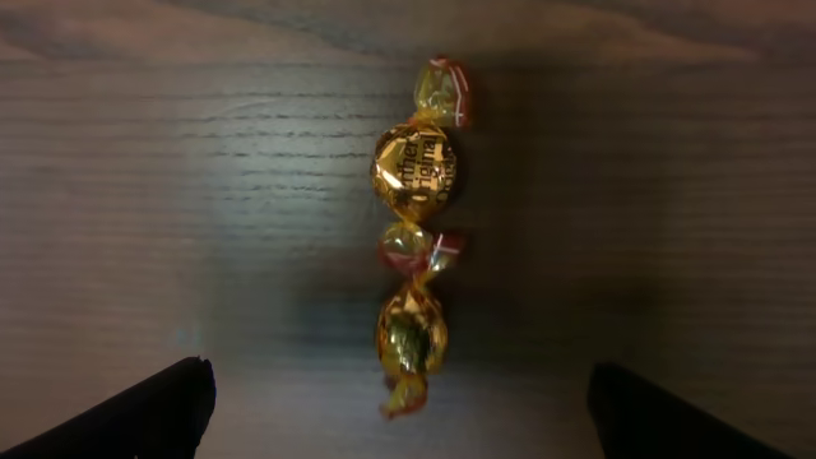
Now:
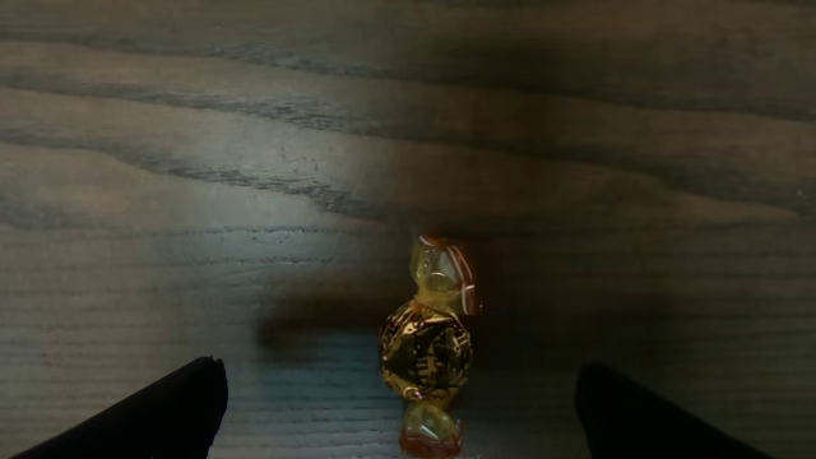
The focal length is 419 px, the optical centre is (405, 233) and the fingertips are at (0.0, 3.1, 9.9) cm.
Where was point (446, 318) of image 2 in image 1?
[439, 134]
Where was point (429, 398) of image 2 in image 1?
[409, 206]
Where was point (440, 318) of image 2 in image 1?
[433, 133]
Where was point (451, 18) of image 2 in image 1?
out of view
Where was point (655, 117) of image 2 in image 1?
out of view
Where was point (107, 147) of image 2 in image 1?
out of view
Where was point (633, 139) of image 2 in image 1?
out of view
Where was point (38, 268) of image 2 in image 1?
[67, 97]
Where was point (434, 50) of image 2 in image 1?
out of view
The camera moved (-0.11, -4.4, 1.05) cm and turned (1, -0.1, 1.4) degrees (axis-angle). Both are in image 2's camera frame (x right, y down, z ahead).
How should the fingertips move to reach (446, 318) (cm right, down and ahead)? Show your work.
Match in image 1: (439, 134)
Lens distortion: small
With the camera's turn undone = (439, 134) rotated by (-1, 0.1, -1.4) degrees = (437, 141)
Disparity in y = 141 − 318 = -177 px
Pixels from centre = 141 − 233 = -92 px
Depth = (focal length × move down − pixels from centre × move ahead) / disparity = (419 × (-4.4) − (-92) × 1.05) / (-177) = (-1843.6 − (-96.6)) / (-177) = -1747 / (-177) = 9.9 cm
Right of the camera = (x − centre x) × depth / focal length = (446 − 405) × 9.9 / 419 = 1.0 cm
Down from the camera = (y − centre y) × depth / focal length = (318 − 233) × 9.9 / 419 = 2.0 cm
Offset = (right, down, depth) − fingertips = (1.0, 2.0, 9.9) − (0.0, 3.1, 9.9) = (1.0, -1.1, 0.0) cm
Between the fingers? maybe
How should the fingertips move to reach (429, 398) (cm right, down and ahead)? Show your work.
Match in image 1: (409, 206)
Lens distortion: small
With the camera's turn undone = (409, 206) rotated by (-1, 0.1, -1.4) degrees = (409, 213)
Disparity in y = 213 − 398 = -185 px
Pixels from centre = 213 − 233 = -20 px
Depth = (focal length × move down − pixels from centre × move ahead) / disparity = (419 × (-4.4) − (-20) × 1.05) / (-185) = (-1843.6 − (-21)) / (-185) = -1822.6 / (-185) = 9.9 cm
Right of the camera = (x − centre x) × depth / focal length = (429 − 405) × 9.9 / 419 = 0.6 cm
Down from the camera = (y − centre y) × depth / focal length = (398 − 233) × 9.9 / 419 = 3.9 cm
Offset = (right, down, depth) − fingertips = (0.6, 3.9, 9.9) − (0.0, 3.1, 9.9) = (0.6, 0.8, 0.0) cm
Between the fingers? yes
